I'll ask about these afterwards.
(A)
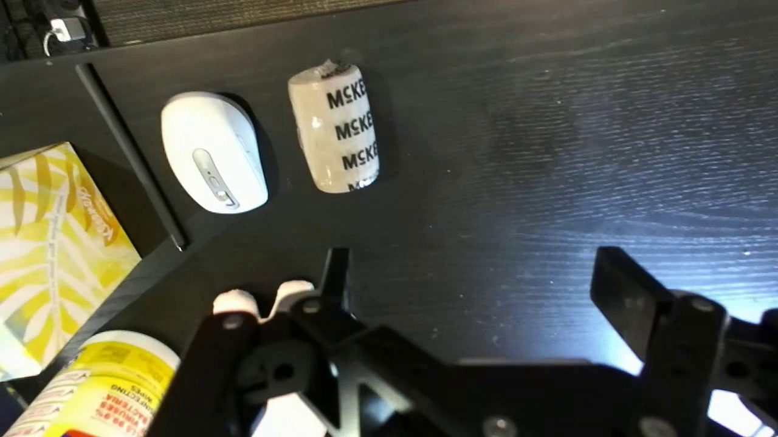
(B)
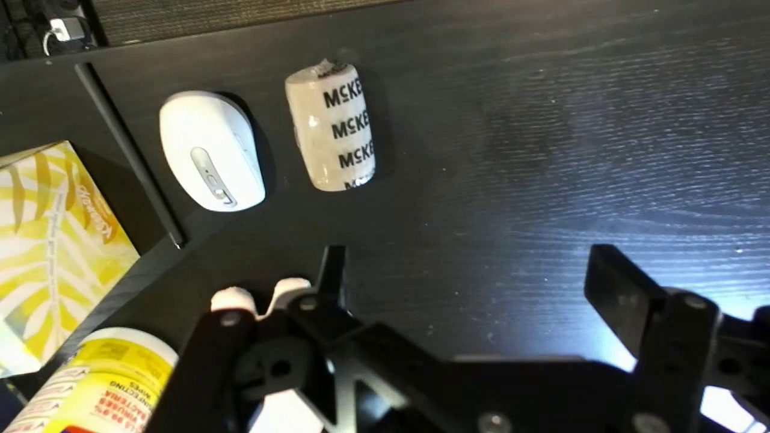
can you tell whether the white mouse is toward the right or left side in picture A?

Left.

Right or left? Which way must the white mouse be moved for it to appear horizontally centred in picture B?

Right.

